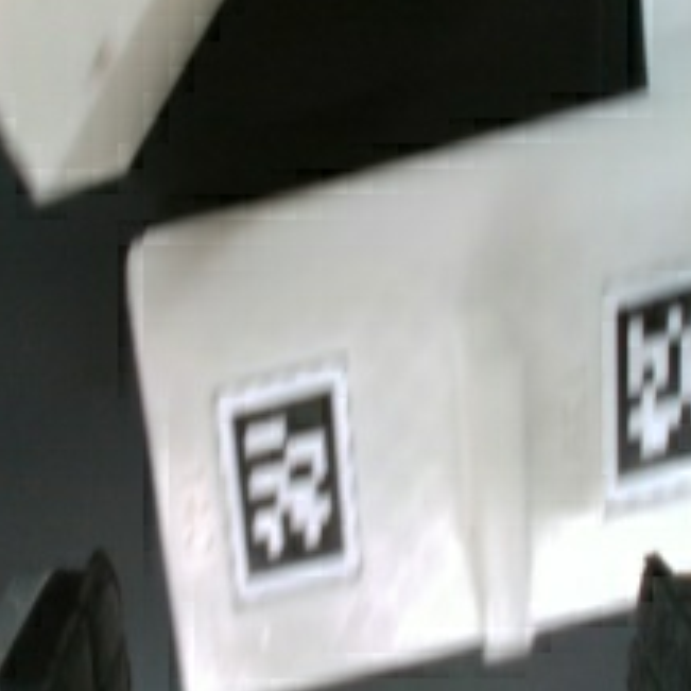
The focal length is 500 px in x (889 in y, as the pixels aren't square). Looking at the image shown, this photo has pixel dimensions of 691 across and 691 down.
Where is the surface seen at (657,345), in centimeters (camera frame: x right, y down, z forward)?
(5.9, 0.0, 9.5)

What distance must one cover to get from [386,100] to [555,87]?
34 mm

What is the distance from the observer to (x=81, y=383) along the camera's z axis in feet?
0.358

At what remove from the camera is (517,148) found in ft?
0.296

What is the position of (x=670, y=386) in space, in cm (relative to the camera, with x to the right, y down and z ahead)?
(6.2, 0.4, 9.6)

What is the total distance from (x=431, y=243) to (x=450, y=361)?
0.013 m

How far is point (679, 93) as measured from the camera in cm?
9.0

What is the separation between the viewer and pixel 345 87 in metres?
0.100

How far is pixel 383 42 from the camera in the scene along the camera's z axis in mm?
100

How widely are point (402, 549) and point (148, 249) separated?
0.058 metres

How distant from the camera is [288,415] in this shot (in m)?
0.096

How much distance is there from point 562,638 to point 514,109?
2.82 inches

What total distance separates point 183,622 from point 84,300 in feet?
0.141

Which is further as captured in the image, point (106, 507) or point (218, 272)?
point (106, 507)

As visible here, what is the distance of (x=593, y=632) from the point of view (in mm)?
120

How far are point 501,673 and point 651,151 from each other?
0.074m

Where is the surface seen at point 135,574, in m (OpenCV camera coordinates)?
(-0.048, 0.029, 0.116)

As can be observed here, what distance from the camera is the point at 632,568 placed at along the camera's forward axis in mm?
101

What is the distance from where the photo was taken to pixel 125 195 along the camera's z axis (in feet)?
0.340
